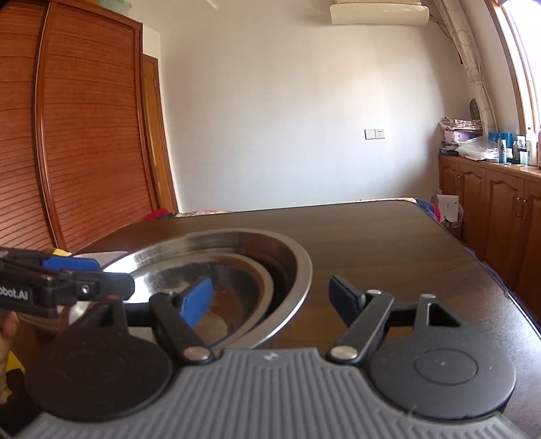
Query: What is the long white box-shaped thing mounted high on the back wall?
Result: An air conditioner
Query: depth of pixel column 268, row 15
In centimetres, please. Leave out the unit.
Result: 166.9
Query: Range to the slatted wooden wardrobe at column 68, row 151? In centimetres, please. Leave out the unit.
Result: 75.8
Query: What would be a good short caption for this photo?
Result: A shiny metal dish on a dark table in a room with white walls and wooden cupboards.
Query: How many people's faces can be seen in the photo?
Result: None
Query: What's the extra depth of pixel column 98, row 165 beyond pixel column 441, row 239? In centimetres, please. Leave out the unit.
Result: 69.3
